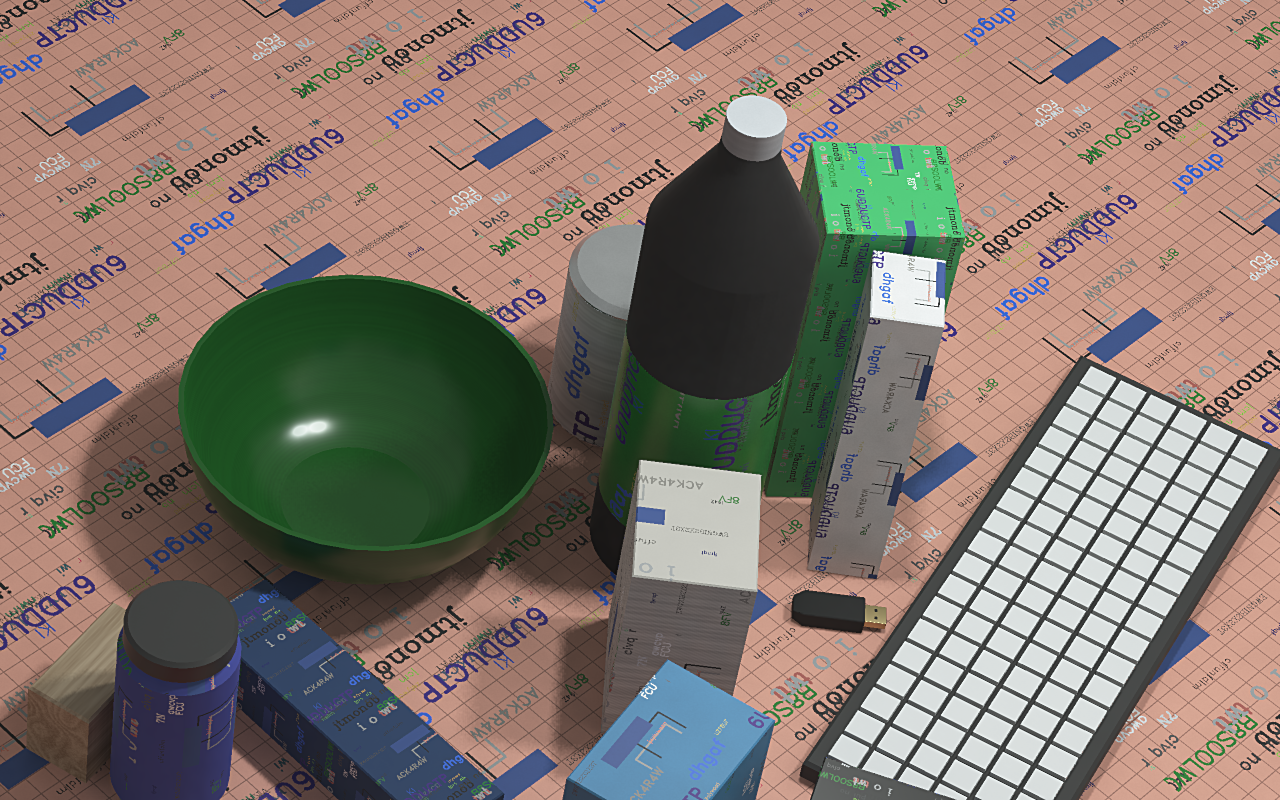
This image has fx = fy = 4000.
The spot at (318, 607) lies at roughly 2.1m from the camera.
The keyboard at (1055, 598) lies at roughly 2.2m from the camera.
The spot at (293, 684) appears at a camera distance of 2.0m.
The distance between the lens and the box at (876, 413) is 2.1m.
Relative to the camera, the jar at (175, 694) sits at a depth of 1.9m.
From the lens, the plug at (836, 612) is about 2.1m away.
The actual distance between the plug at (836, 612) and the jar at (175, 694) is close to 0.4m.
